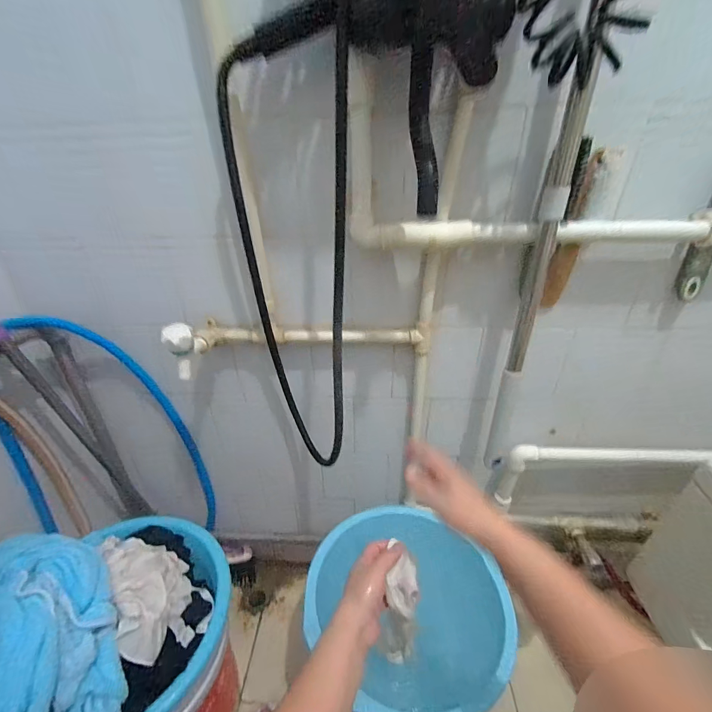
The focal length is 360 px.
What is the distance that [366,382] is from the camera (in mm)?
688

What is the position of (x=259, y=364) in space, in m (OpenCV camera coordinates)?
(-0.185, 0.019, 0.671)

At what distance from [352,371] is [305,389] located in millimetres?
101

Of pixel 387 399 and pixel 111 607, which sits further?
pixel 387 399

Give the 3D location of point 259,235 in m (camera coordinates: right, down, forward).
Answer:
(-0.148, -0.180, 0.553)

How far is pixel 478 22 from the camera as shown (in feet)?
1.29

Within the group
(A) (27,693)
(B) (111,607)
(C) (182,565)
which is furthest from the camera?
(C) (182,565)

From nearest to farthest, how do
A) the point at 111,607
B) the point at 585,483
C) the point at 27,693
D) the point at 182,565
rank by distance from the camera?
the point at 27,693 < the point at 111,607 < the point at 182,565 < the point at 585,483

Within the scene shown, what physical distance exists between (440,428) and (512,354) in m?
0.22

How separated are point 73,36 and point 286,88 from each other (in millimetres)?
413

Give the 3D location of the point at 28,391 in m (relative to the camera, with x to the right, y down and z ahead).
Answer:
(-0.586, 0.065, 0.618)

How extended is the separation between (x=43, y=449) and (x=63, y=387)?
126 millimetres

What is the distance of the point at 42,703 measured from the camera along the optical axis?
0.35 meters

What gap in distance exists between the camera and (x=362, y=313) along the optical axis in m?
0.60

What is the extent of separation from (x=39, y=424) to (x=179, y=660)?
0.48m

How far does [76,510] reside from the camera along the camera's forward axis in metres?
0.69

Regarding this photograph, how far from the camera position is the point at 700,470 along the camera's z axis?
49.8cm

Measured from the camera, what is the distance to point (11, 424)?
589 mm

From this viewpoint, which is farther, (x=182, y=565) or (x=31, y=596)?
(x=182, y=565)

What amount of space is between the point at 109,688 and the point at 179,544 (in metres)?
0.26

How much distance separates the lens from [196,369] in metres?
0.68

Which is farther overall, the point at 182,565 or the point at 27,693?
the point at 182,565

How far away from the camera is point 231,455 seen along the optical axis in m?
0.80
